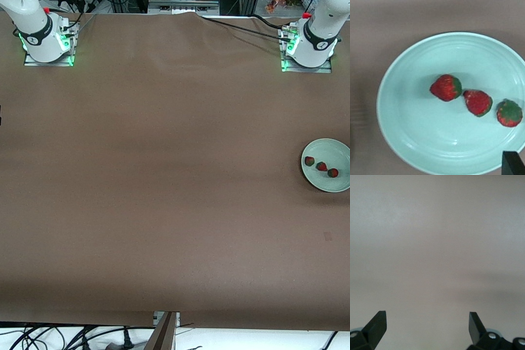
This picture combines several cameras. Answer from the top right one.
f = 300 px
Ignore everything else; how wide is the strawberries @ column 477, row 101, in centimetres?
Somewhere near 3.2 centimetres.
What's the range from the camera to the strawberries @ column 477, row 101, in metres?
0.352 metres or so.
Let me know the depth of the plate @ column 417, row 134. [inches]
Somewhere near 15.5 inches.
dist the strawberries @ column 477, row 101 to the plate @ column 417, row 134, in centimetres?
Roughly 9.9 centimetres.
